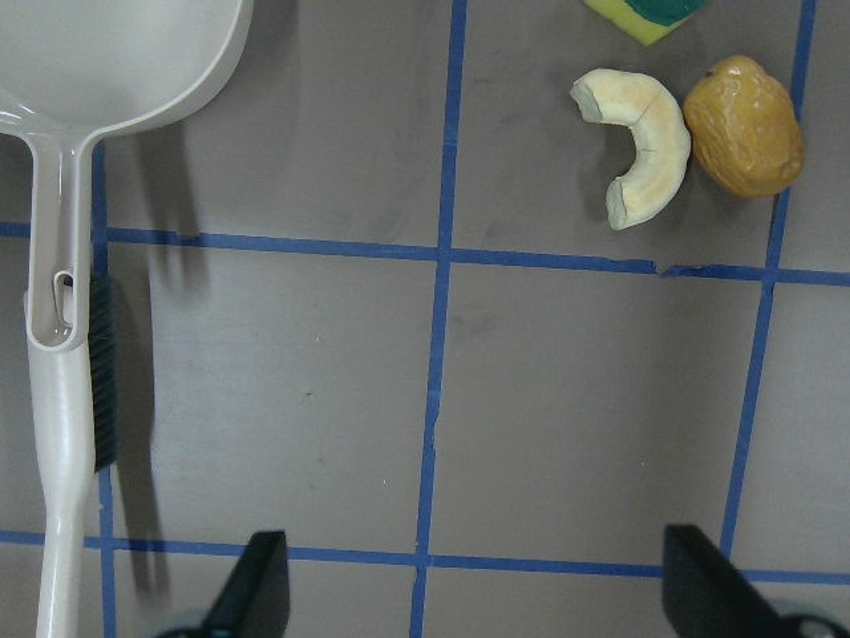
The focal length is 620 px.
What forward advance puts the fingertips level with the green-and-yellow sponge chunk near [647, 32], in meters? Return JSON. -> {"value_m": 0.273}
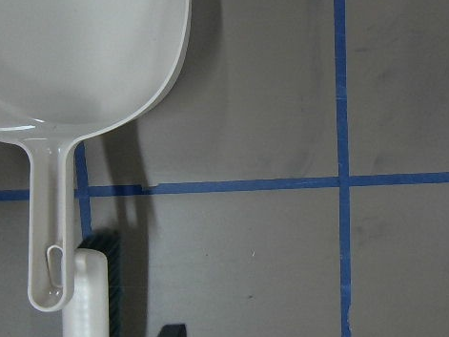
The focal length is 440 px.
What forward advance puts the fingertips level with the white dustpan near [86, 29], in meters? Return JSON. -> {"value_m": 0.251}
